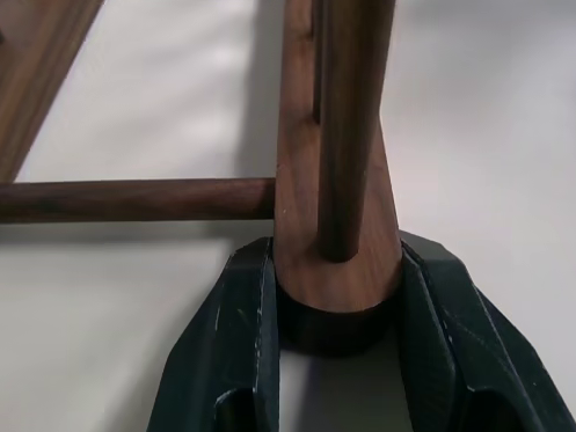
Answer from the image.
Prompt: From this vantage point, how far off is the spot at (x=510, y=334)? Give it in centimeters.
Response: ~6.6 centimeters

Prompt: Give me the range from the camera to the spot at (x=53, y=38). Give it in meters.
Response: ~0.151 meters

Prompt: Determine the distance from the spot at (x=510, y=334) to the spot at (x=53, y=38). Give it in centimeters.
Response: ~15.9 centimeters

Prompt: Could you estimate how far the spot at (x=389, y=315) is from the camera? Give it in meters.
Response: ~0.084 meters

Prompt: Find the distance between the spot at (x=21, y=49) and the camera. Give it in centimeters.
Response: ~13.6 centimeters

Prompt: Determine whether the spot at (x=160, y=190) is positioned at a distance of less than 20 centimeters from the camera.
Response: yes

